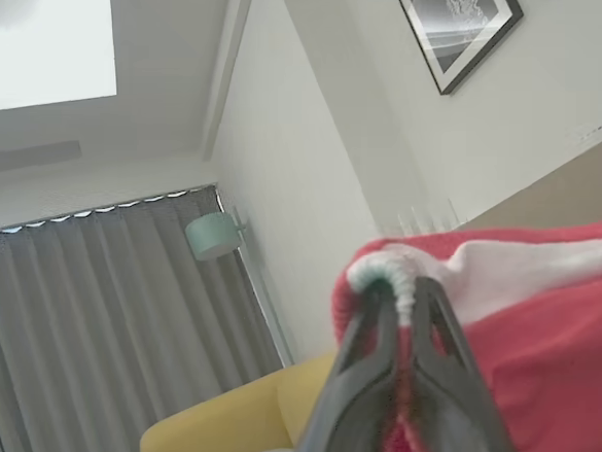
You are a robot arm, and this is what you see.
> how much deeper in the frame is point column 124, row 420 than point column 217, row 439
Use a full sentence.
Along the depth axis, point column 124, row 420 lies beyond point column 217, row 439 by 71 cm.
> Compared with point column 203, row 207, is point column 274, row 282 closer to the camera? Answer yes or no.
Yes.
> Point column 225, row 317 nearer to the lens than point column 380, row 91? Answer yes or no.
No.
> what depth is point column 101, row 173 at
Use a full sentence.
The depth at point column 101, row 173 is 366 cm.
